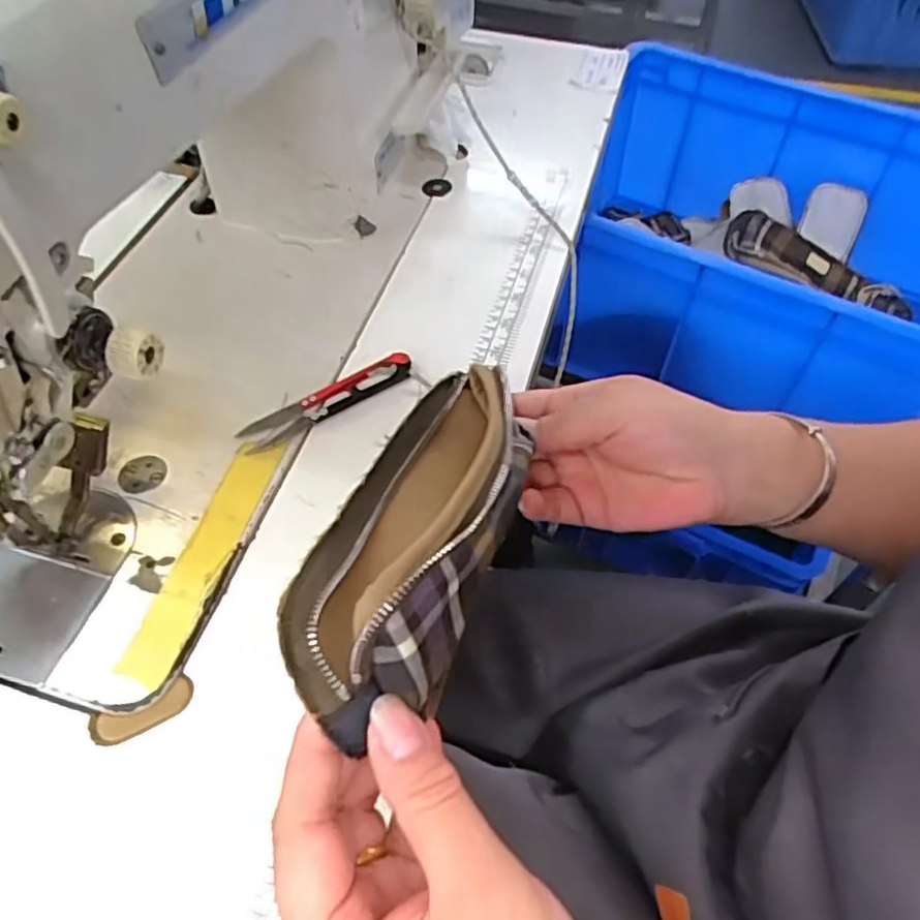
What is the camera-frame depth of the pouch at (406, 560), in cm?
27.1
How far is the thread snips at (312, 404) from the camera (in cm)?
41.0
